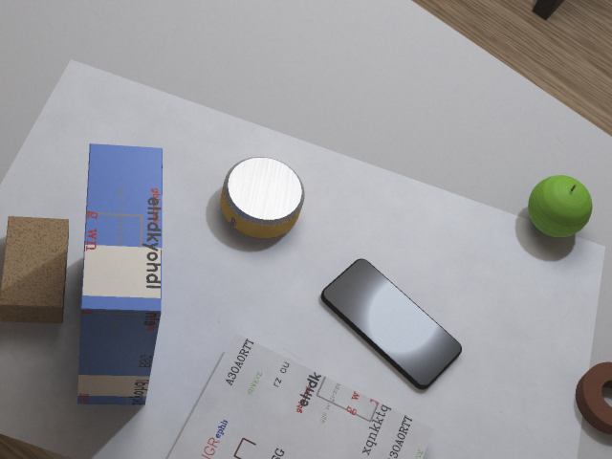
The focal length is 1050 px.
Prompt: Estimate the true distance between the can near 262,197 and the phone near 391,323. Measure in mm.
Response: 184 mm

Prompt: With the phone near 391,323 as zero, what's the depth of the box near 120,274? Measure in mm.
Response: -236 mm

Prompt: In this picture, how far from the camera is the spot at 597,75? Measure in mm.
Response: 2169 mm

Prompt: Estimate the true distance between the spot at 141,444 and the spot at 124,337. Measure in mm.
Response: 150 mm

